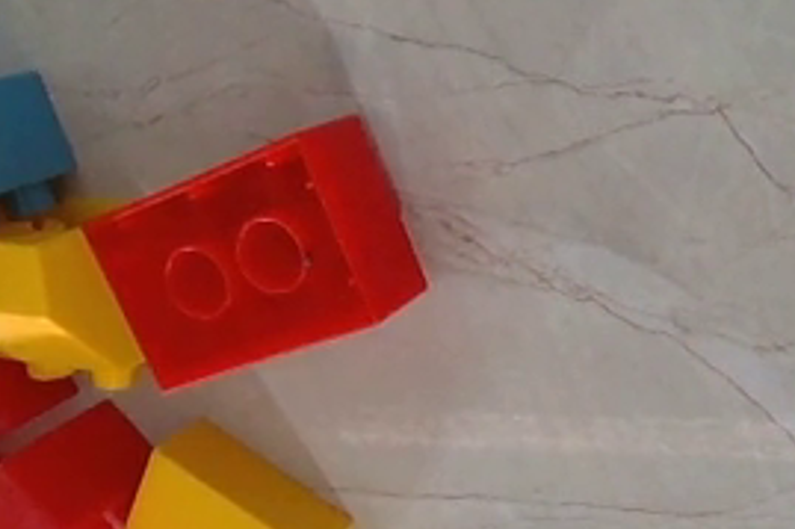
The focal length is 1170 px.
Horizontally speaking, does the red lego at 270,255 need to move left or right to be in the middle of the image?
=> right
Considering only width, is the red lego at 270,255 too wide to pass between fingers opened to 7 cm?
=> No.
